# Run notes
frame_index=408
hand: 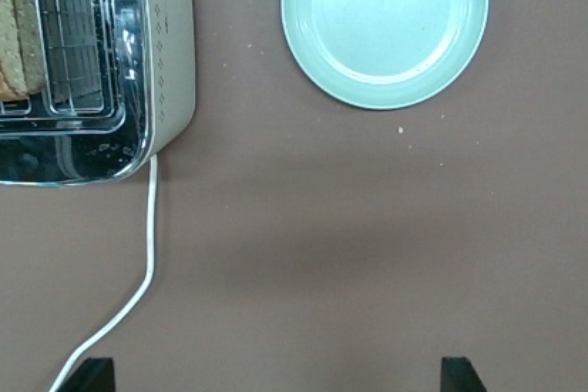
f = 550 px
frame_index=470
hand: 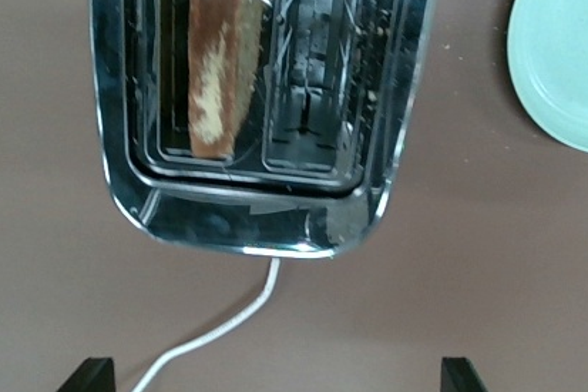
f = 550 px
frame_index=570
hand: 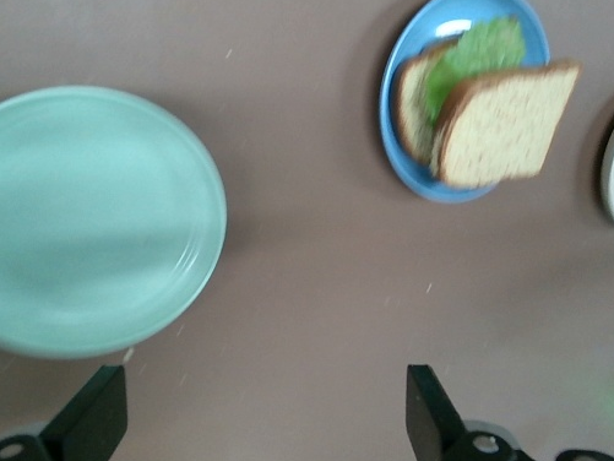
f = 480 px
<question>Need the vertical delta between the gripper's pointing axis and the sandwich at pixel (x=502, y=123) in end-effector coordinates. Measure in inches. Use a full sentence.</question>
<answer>In the wrist camera image, the vertical offset of the sandwich at pixel (x=502, y=123) from the gripper's pointing line is 4 inches up.</answer>
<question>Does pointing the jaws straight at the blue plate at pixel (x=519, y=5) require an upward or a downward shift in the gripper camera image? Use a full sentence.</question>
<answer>For the fingers to point right at the blue plate at pixel (x=519, y=5), the wrist-cam view says move up.</answer>
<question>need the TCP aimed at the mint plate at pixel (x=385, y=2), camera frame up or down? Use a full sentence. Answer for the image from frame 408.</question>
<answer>For pointing at the mint plate at pixel (x=385, y=2), the required shift in the wrist image is up.</answer>
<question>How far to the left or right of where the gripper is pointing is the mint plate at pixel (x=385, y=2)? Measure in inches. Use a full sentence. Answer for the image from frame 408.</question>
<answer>Measured sideways from the fingers, the position of the mint plate at pixel (x=385, y=2) is 3 inches to the right.</answer>
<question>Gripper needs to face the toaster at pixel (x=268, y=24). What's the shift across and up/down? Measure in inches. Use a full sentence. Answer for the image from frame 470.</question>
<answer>To face the toaster at pixel (x=268, y=24) head-on, the hand should translate 0 inches to the left and 5 inches up.</answer>
